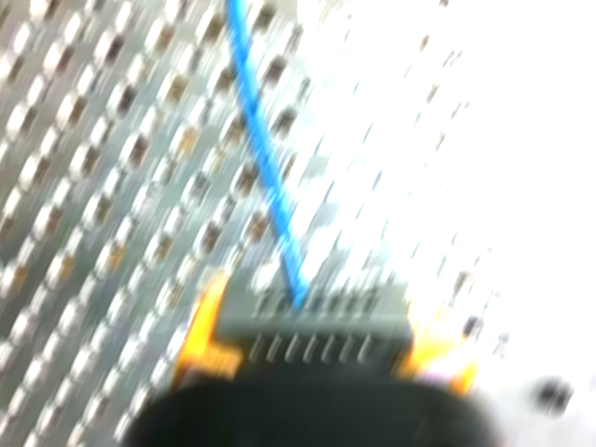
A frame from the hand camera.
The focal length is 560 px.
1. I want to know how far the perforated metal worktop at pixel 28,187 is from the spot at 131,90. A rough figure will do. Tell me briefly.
Roughly 6 cm in a straight line.
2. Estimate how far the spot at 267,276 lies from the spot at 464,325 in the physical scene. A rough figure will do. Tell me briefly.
Estimated: 9 cm.
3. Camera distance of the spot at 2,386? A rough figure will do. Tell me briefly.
Somewhere near 23 cm.
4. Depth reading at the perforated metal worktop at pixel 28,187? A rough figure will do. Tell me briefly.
Estimated at 23 cm.
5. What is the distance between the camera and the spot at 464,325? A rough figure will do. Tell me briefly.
Roughly 24 cm from the viewpoint.
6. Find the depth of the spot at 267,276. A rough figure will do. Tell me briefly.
Close to 23 cm.
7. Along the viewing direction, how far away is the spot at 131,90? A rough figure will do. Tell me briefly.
Looks like 22 cm.
